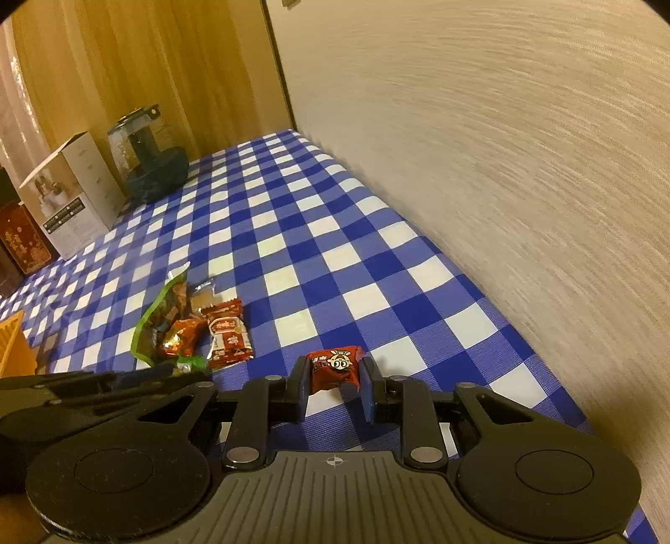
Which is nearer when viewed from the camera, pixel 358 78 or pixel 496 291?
pixel 496 291

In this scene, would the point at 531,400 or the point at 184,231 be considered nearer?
the point at 531,400

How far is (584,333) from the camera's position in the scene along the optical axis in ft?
0.411

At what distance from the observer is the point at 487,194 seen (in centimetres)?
17.0

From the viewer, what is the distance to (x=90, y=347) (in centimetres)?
25.3

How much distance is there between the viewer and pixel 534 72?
0.304 ft

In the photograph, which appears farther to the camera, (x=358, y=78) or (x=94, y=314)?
(x=94, y=314)

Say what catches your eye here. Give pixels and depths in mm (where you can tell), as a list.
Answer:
- beige wall (523,166): 131 mm
- dark red box (20,242)
- orange basket (11,347)
- blue checked tablecloth (318,234): 298 mm

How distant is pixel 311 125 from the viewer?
1.569 ft

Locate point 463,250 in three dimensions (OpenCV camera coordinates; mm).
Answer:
(98, -30, 223)

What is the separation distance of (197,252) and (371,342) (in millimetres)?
227

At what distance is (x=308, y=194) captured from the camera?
0.358 meters

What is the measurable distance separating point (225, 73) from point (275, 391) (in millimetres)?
607

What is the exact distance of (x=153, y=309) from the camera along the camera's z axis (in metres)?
0.222

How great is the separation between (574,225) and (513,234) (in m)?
0.049

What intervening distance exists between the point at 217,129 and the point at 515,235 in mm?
580

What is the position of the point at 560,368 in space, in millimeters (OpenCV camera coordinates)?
(138, 47, 149)

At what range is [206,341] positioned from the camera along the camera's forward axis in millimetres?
230
